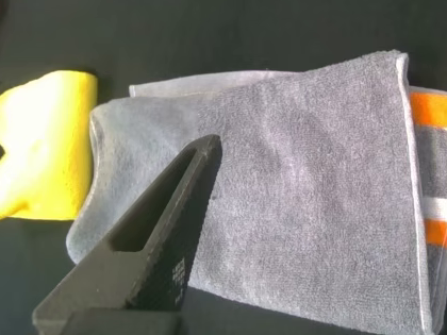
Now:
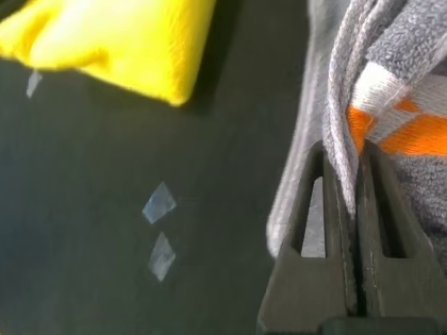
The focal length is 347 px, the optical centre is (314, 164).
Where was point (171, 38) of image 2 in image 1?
[66, 182]
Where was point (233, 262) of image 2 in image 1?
hidden
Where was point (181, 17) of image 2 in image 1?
[69, 168]
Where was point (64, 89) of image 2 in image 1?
[5, 234]
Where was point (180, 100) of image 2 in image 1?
[81, 217]
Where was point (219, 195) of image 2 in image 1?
hidden
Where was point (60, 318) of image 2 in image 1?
out of view
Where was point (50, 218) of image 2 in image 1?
[5, 333]
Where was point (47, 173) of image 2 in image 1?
out of view
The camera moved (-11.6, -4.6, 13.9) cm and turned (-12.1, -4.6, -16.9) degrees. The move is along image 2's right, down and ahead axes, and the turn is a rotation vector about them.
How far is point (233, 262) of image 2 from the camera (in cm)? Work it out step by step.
Same point in image 1: hidden, so can't triangulate
Depth by eye: about 21.1 cm
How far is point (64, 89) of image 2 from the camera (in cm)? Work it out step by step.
Same point in image 1: (5, 234)
Lens distortion: too large to triangulate
Depth by eye: about 29.9 cm
